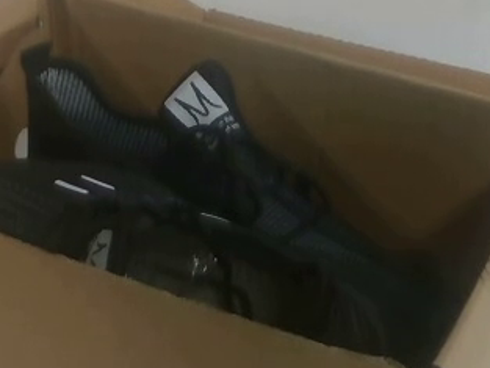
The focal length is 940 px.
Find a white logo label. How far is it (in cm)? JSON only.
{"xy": [196, 105], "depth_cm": 48.3}
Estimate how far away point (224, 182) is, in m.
0.48
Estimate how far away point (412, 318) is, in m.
0.46
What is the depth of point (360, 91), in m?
0.50
